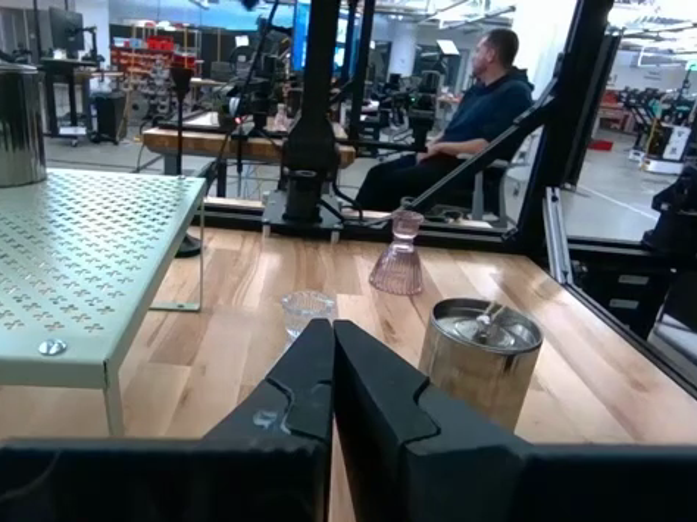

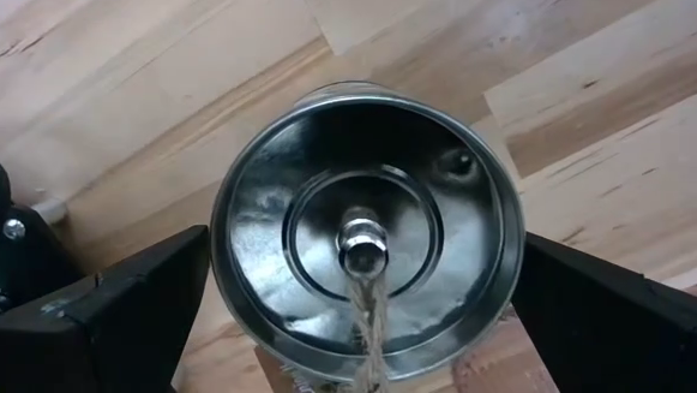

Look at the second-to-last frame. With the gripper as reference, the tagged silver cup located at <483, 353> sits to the right.
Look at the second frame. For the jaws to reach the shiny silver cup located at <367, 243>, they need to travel 1 millimeter right, 16 millimeters up and 25 millimeters back.
